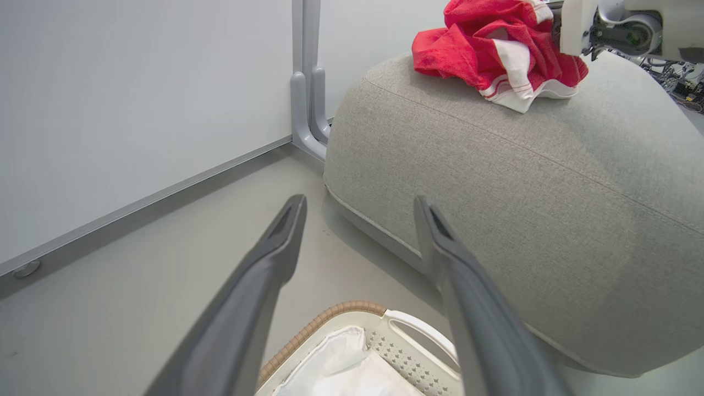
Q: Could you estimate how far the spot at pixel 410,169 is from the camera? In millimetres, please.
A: Depth: 386mm.
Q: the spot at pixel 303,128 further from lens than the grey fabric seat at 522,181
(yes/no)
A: yes
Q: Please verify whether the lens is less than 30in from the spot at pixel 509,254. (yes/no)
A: yes
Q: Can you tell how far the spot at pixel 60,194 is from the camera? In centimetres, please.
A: About 39.8cm.
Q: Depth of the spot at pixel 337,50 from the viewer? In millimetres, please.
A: Around 698mm.
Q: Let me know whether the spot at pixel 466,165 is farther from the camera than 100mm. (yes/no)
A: yes
